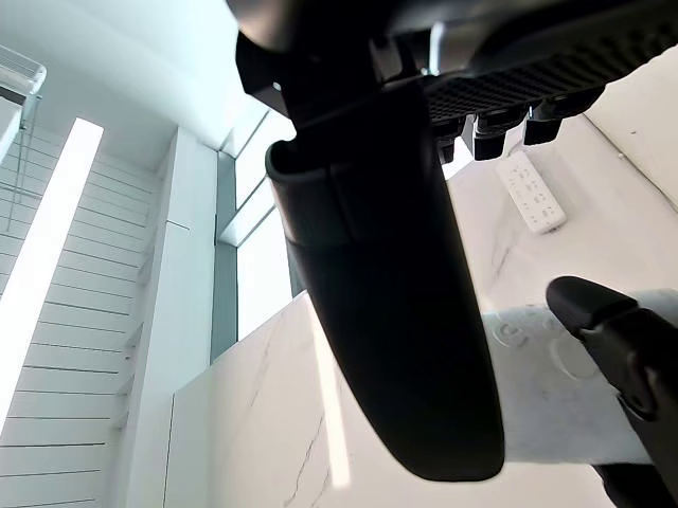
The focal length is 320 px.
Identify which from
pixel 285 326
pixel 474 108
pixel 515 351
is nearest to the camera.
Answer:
pixel 474 108

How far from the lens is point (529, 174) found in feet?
1.896

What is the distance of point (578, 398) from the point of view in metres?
0.081

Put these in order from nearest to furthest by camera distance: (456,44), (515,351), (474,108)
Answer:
1. (456,44)
2. (474,108)
3. (515,351)

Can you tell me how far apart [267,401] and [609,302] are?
1.010 m

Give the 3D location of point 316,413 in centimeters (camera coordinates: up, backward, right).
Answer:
(-39.4, -81.1, -7.3)

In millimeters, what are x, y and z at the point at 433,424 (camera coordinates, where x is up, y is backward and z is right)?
(-31, -60, 17)

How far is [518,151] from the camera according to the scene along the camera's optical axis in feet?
1.944

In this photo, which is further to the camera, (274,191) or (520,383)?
(520,383)

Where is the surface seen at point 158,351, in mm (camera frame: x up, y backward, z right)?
(-480, -1636, -954)

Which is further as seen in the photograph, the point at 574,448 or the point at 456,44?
the point at 574,448

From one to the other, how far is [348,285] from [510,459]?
78 millimetres

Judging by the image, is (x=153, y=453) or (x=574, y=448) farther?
(x=153, y=453)

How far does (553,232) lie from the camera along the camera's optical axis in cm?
59.1

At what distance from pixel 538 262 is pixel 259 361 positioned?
0.848m

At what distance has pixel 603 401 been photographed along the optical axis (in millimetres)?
78

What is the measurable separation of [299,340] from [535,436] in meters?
0.905

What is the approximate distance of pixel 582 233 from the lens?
518 millimetres

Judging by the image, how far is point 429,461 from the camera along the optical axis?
0.065 meters

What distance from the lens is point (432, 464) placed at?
0.065 metres

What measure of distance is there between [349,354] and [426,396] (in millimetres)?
16

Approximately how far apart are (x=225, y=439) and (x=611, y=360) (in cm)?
119.2

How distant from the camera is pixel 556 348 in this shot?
87 millimetres
